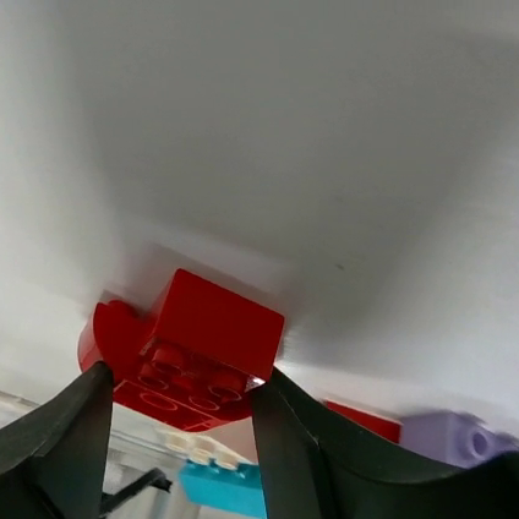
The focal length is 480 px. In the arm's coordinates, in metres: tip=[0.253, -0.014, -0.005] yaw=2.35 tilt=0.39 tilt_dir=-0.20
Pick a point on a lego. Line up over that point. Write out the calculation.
Lego: at (187, 360)
Where the gripper would land: (181, 369)
Error right in the picture ≈ 0.005 m
Error up in the picture ≈ 0.029 m
Picture right, in the arm's axes = (cos(yaw), sin(yaw)) = (cos(2.35), sin(2.35)) = (-0.703, 0.711)
Picture up, in the arm's axes = (-sin(yaw), cos(yaw)) = (-0.711, -0.703)
Move = error right * picture right + error up * picture up = 0.005 * (-0.703, 0.711) + 0.029 * (-0.711, -0.703) = (-0.024, -0.017) m
New position = tip + move = (0.253, -0.014) + (-0.024, -0.017) = (0.229, -0.031) m
Distance to move = sqrt((-0.024)^2 + (-0.017)^2) = 0.029 m
Already lined up (within 0.02 m)? 0.029 >= 0.02, so no
